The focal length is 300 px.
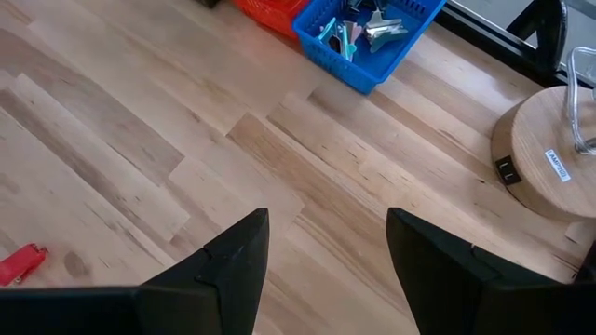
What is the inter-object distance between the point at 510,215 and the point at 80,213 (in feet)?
1.489

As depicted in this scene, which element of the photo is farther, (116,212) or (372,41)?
(372,41)

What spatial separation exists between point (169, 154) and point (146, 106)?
67mm

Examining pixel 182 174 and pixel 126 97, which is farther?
pixel 126 97

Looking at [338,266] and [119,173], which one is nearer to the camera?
[338,266]

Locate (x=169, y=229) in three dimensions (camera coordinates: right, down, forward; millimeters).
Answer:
(-139, 64, 312)

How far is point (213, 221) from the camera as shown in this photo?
0.314 m

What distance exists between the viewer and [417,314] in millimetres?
85

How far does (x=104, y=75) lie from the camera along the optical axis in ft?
1.174

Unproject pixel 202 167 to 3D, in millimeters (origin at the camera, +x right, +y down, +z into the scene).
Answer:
(-110, -1, 329)

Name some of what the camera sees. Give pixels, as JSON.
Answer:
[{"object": "blue basket", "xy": [358, 65]}]

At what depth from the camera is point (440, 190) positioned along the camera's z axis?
32.2 cm

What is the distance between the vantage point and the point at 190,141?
1.103 feet

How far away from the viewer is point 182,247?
0.307m

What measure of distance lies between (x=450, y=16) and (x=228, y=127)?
295mm

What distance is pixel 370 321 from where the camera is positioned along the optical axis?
0.949ft

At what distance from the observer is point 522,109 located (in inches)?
12.16

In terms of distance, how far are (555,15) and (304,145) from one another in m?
0.309
